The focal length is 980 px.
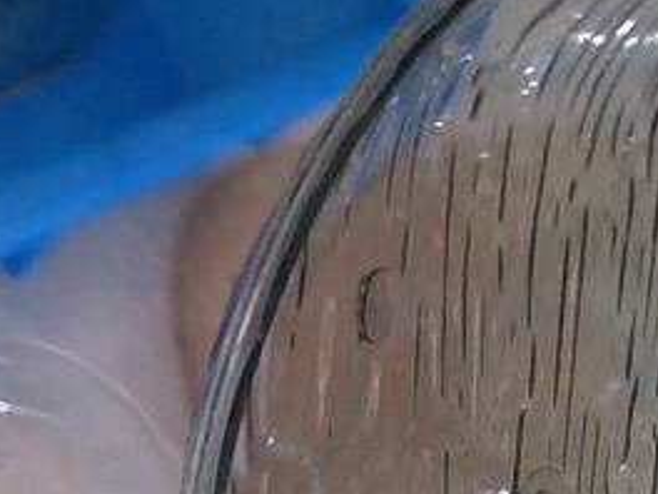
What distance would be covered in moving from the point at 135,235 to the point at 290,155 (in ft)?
0.225

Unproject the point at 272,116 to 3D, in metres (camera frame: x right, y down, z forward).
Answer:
(-0.013, -0.030, 0.228)

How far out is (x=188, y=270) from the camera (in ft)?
1.028

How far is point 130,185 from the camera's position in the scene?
0.668ft

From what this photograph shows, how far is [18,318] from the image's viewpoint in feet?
0.909

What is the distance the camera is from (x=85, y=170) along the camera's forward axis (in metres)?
0.197

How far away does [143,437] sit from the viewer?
0.940 feet

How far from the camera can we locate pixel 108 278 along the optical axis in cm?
29.7

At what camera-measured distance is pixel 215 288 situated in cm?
31.7

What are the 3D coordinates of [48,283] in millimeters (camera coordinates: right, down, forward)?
(-84, 11, 286)

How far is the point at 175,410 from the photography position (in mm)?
295

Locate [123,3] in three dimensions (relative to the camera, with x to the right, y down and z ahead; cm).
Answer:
(-6.8, -7.9, 32.2)

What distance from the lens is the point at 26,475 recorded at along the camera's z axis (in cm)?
26.4

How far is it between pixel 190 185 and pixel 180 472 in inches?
3.74
